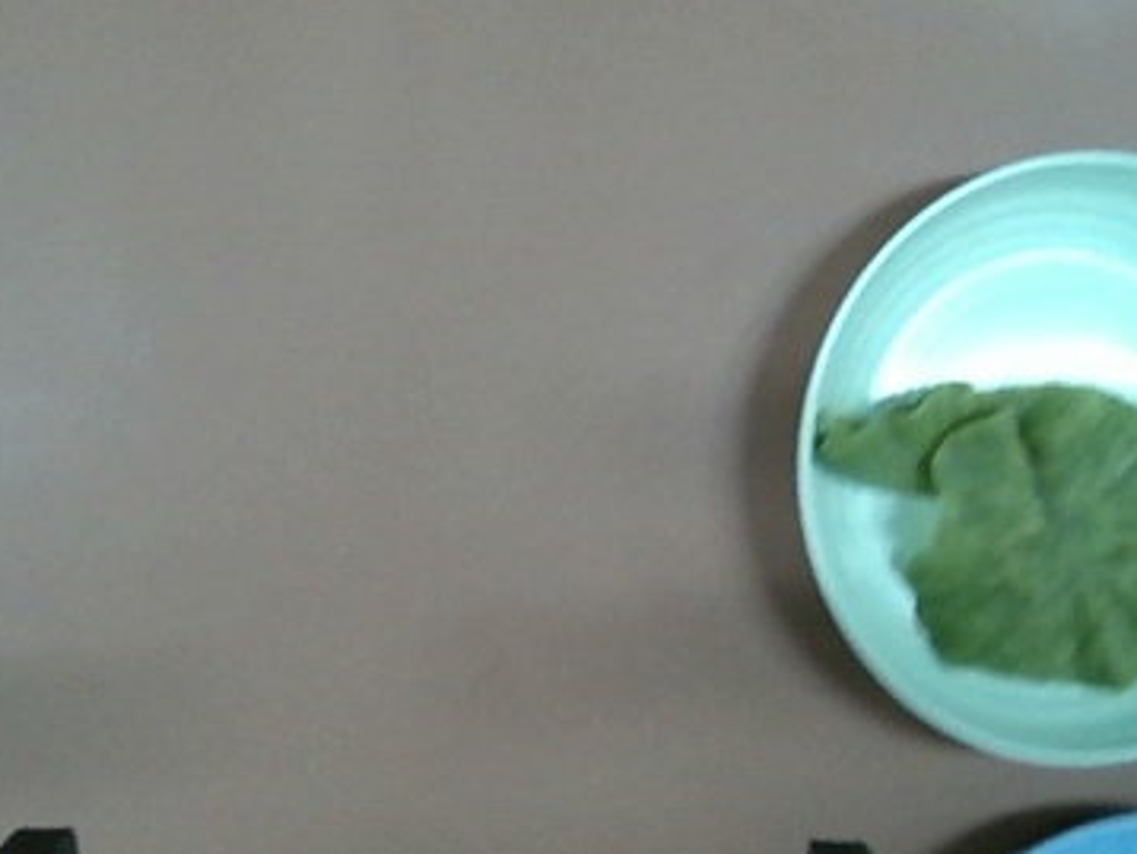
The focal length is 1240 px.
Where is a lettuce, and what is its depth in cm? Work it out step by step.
Location: (1056, 534)
Endpoints: (1017, 385), (1017, 677)
Span in pixels = 677 - 385 = 292 px
Real span ~ 9.8 cm
Depth = focal length * real span / span in pixels = 1240 * 9.8 / 292 = 41.6 cm
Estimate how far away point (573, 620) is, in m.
0.406
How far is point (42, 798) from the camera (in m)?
0.388
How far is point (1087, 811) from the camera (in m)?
0.428
